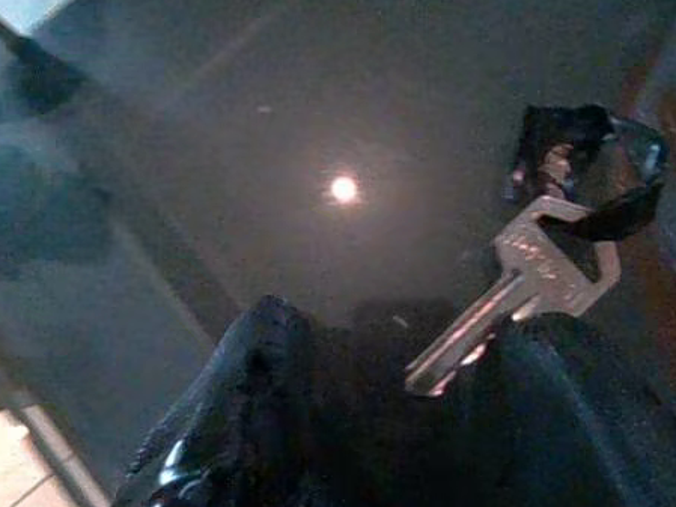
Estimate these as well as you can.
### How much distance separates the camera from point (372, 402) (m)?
0.099 m

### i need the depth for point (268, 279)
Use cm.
11.0 cm

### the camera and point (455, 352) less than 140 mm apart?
yes

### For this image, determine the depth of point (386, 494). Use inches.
3.7 in

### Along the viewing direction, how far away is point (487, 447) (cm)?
9.1 cm

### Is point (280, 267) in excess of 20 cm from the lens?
no

